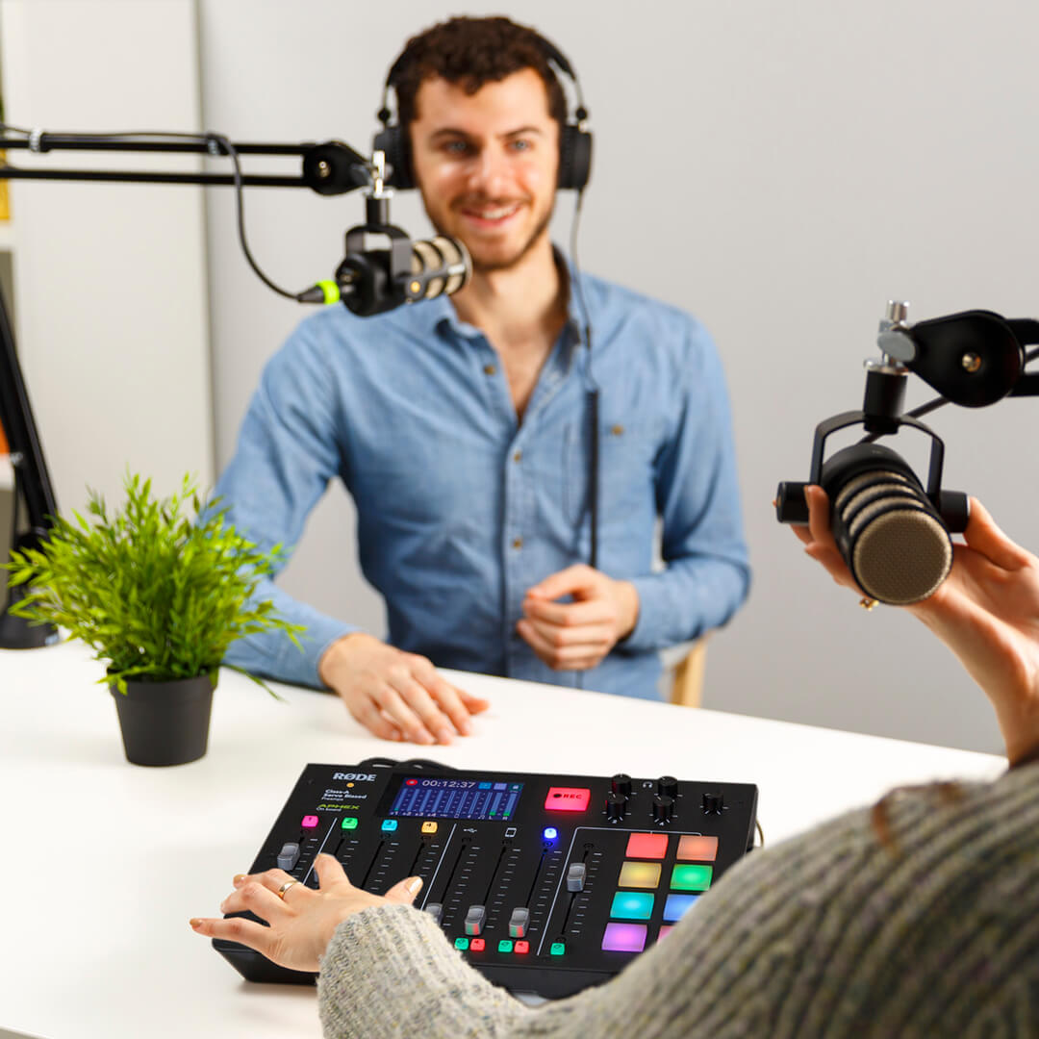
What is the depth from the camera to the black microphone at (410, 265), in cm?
130.2
